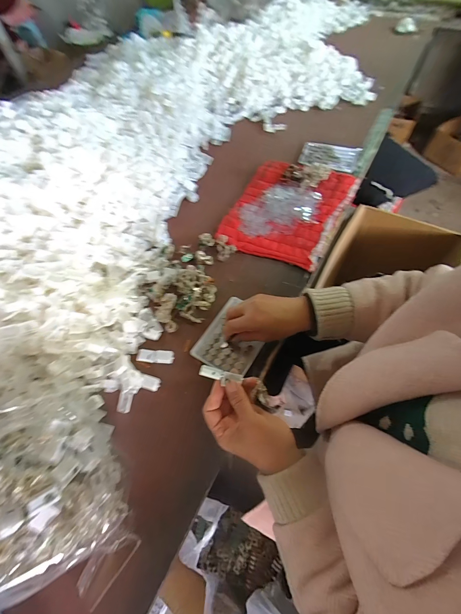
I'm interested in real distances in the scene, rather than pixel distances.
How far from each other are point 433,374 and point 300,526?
0.221 metres

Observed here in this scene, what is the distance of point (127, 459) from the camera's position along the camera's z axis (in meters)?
0.380

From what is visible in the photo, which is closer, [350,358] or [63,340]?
[63,340]

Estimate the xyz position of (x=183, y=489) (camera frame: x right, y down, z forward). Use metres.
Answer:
(-0.063, 0.244, 0.377)

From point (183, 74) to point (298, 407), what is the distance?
1.143 meters

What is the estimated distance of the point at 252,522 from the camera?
1.610ft

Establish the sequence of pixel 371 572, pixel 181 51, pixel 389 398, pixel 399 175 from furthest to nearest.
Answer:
1. pixel 399 175
2. pixel 181 51
3. pixel 389 398
4. pixel 371 572

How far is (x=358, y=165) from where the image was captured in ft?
2.270

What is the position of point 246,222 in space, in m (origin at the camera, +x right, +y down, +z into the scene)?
(0.034, -0.181, 0.607)

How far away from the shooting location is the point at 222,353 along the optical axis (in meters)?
0.459

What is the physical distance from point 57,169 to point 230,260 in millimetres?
361

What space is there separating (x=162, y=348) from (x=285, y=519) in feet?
0.966

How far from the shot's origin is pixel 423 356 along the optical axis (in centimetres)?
23.7

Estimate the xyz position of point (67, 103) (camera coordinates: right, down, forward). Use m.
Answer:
(-0.370, -0.464, 0.644)

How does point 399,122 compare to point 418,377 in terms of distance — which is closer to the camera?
point 418,377

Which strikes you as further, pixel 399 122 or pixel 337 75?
pixel 399 122

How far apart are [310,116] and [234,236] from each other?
0.541 metres

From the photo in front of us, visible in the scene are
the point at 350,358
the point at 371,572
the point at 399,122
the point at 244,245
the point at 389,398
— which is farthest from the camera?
the point at 399,122

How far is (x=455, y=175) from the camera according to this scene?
1.710 metres

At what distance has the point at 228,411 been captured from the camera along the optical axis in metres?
0.358

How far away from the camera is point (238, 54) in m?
0.871

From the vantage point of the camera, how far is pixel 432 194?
1572 millimetres

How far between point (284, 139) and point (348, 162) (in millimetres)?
214
